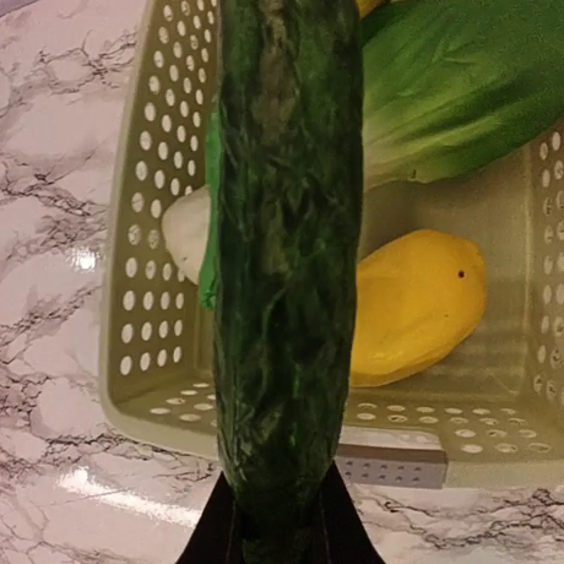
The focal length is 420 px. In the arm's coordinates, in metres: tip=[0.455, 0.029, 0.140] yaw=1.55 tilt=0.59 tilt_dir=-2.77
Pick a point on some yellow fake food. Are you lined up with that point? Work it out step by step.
Yellow fake food: pixel (421, 287)
Where the gripper would land: (266, 481)
Gap right in the image ≈ 0.044 m
Gap up in the image ≈ 0.049 m
Image right, in the arm's axes = (cos(yaw), sin(yaw)) = (cos(1.55), sin(1.55)) = (0.021, 1.000)
Image up, in the arm's axes = (-sin(yaw), cos(yaw)) = (-1.000, 0.021)
Move = gap right × image right + gap up × image up = 0.044 × (0.021, 1.000) + 0.049 × (-1.000, 0.021) = (-0.048, 0.045) m
Target = tip + move = (0.455, 0.029) + (-0.048, 0.045) = (0.407, 0.074) m
Length of the move = √((-0.048)² + 0.045²) = 0.066 m
Lined up (within 0.02 m)? 0.066 ≥ 0.02, so no
